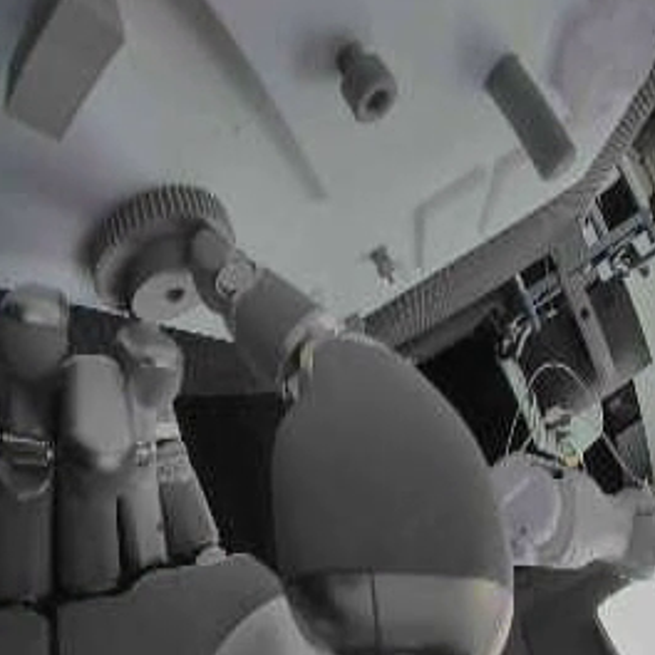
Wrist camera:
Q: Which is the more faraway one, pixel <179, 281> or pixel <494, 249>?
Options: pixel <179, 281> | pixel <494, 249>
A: pixel <494, 249>
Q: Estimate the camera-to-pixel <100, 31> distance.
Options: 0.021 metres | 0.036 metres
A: 0.036 metres
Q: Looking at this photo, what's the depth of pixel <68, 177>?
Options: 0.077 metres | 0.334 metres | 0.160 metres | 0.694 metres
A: 0.077 metres
